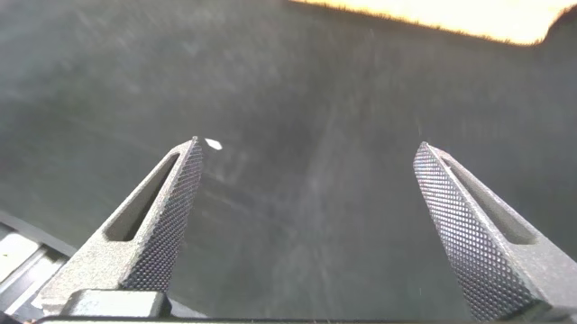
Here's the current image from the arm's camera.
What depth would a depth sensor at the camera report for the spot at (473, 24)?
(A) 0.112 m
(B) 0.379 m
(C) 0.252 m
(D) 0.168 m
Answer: (B) 0.379 m
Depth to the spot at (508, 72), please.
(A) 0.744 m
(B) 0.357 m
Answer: (B) 0.357 m
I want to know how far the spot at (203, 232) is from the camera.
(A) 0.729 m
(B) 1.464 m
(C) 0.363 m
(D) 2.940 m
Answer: (C) 0.363 m
